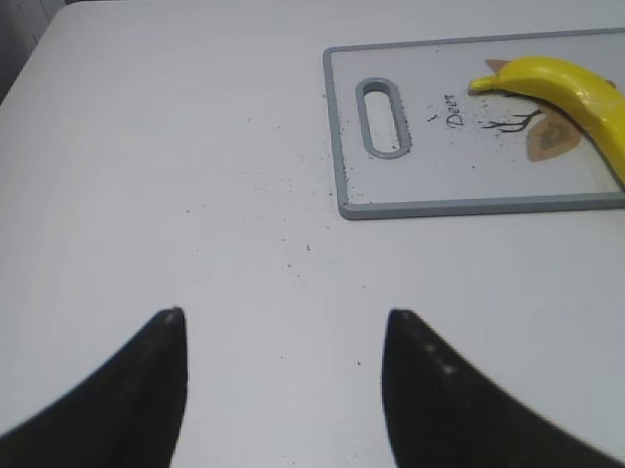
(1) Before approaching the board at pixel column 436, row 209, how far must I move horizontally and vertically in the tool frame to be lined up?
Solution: Shift 12.2 cm right and 7.9 cm down.
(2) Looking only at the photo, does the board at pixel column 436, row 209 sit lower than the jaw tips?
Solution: No.
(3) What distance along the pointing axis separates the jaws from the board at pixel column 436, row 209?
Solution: It's 29.6 cm.
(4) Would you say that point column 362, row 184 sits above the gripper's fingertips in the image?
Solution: Yes.
